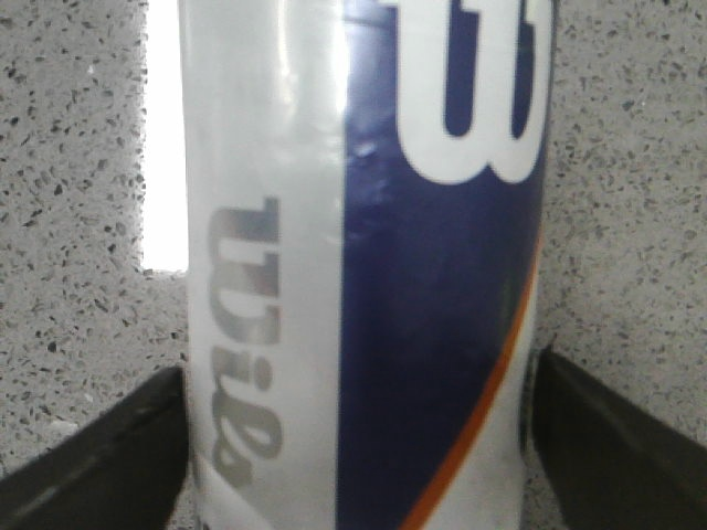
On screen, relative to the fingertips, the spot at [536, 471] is lower.
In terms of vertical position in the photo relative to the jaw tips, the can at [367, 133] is further up.
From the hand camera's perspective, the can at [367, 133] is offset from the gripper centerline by 6 centimetres up.
